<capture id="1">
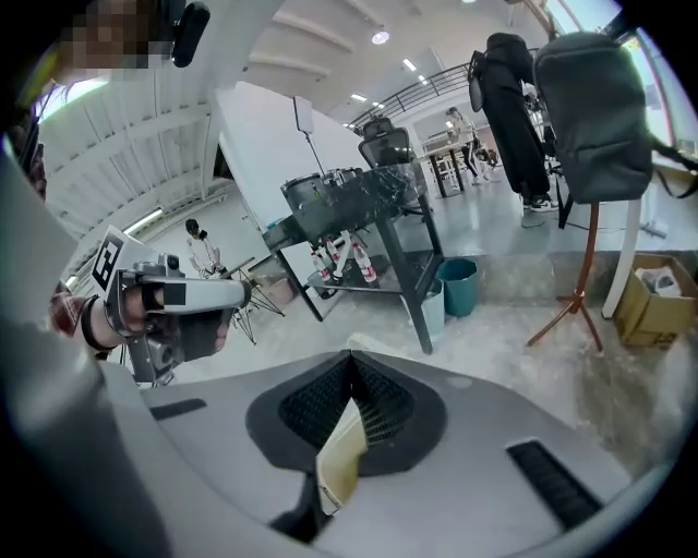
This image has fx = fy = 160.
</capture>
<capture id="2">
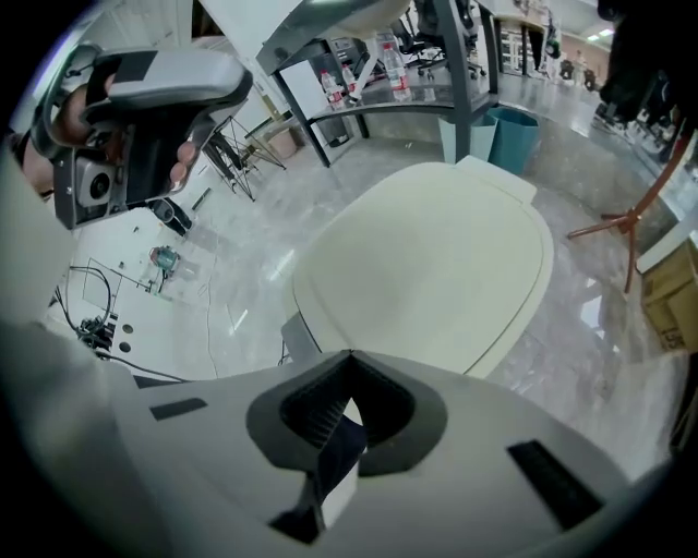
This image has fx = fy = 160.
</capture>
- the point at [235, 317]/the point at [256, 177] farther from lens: the point at [256, 177]
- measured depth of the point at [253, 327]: 72cm
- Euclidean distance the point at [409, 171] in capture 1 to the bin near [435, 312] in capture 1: 65cm
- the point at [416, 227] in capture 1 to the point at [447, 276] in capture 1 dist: 95cm
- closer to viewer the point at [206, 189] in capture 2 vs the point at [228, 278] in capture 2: the point at [228, 278] in capture 2
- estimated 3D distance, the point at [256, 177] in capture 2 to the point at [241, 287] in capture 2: 164cm
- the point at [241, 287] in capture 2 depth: 89cm
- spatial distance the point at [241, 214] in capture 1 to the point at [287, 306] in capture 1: 392cm
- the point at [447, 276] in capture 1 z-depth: 90cm
